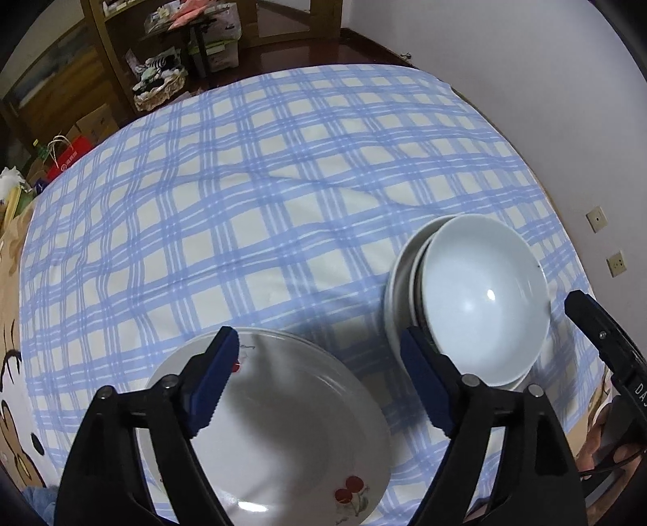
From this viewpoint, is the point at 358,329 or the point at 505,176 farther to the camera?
the point at 505,176

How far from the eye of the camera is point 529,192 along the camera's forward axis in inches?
10.46

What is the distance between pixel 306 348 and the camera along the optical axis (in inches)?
6.03

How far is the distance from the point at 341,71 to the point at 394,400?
17.84 inches

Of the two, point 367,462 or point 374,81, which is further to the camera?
point 374,81

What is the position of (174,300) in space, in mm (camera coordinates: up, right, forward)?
(-31, -125, 185)

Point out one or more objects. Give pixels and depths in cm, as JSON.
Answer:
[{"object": "cloth-covered table", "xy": [263, 194], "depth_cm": 21.3}]

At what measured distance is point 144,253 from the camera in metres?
0.199

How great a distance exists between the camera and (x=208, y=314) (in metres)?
0.183

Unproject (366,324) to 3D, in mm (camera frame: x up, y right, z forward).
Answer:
(-47, 36, 187)

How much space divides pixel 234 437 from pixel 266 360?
75 millimetres

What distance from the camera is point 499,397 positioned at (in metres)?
0.060

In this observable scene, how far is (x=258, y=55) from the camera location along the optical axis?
119.6cm

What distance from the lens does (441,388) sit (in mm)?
70

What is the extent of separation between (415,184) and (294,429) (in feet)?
0.813

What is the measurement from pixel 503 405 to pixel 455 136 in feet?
1.109

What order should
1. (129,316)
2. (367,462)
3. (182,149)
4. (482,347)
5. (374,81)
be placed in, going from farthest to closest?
1. (374,81)
2. (182,149)
3. (129,316)
4. (482,347)
5. (367,462)

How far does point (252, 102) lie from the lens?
0.284 metres
